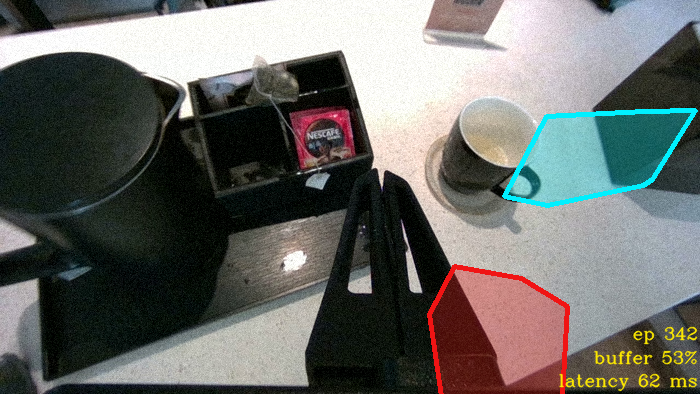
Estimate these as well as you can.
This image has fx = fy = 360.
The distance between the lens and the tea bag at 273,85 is 13.4 inches.
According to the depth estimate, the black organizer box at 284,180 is 13.7 inches from the camera.
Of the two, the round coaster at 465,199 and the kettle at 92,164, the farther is the round coaster.
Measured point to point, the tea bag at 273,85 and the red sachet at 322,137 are 2.9 inches apart.
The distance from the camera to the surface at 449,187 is 17.6 inches.
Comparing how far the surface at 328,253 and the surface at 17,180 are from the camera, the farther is the surface at 328,253.
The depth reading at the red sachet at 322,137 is 15.0 inches.
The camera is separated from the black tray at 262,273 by 14.9 inches.
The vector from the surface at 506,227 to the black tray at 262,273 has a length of 11.6 inches.
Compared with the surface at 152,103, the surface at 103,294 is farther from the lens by 4.6 inches.
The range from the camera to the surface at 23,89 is 8.8 inches.
